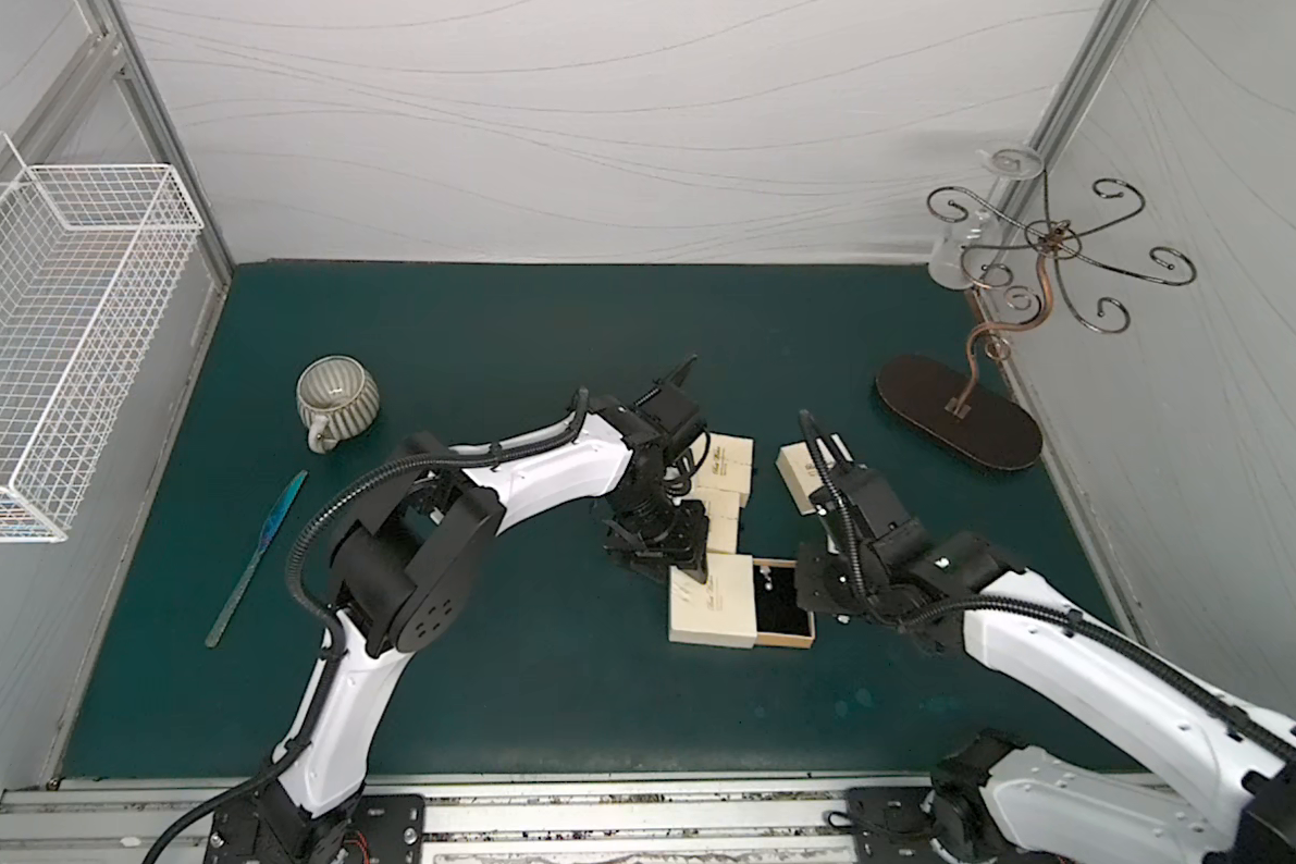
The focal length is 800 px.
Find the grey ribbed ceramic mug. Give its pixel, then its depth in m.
(337, 392), 1.074 m
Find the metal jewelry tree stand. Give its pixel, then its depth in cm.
(1025, 246), 82.4 cm
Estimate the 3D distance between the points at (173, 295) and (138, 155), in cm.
39.6
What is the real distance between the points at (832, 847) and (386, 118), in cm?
97.7
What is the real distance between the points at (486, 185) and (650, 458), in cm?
58.9
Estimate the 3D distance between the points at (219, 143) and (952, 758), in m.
1.109
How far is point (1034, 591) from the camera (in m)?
0.564
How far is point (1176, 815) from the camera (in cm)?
51.6
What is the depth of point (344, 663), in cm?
57.3
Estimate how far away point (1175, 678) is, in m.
0.484
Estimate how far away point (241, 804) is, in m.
0.760
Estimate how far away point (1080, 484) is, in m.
1.060
